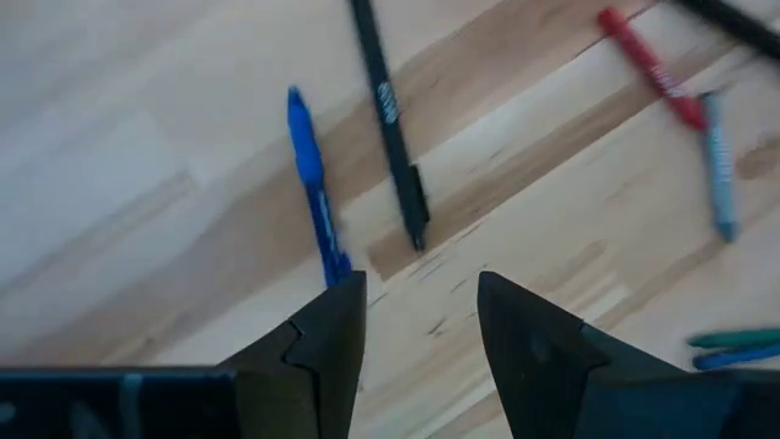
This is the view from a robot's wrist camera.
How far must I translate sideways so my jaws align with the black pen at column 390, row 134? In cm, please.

Left by 1.2 cm.

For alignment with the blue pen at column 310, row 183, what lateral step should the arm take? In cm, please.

Left by 4.9 cm.

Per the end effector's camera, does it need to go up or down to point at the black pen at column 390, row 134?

Up.

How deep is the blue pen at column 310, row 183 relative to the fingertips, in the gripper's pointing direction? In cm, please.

8.6 cm.

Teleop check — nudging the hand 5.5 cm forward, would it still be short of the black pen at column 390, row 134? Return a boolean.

True

